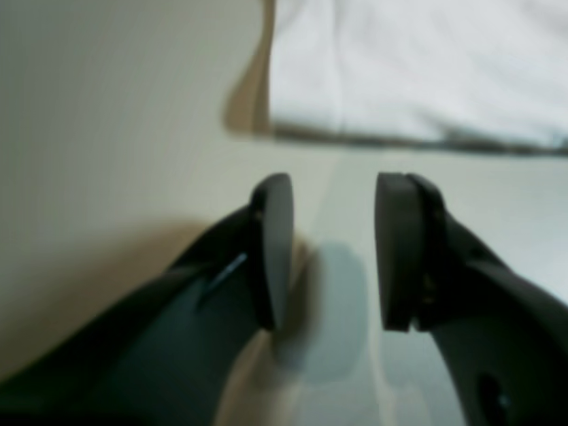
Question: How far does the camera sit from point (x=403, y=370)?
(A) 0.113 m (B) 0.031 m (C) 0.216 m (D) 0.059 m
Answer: A

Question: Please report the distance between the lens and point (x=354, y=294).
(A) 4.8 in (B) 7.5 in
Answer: A

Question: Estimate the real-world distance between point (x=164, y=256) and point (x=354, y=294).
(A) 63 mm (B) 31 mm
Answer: A

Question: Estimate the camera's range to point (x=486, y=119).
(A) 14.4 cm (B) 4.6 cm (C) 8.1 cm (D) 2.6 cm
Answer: A

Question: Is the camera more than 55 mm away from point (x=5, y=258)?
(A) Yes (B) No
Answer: A

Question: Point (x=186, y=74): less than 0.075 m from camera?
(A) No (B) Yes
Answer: A

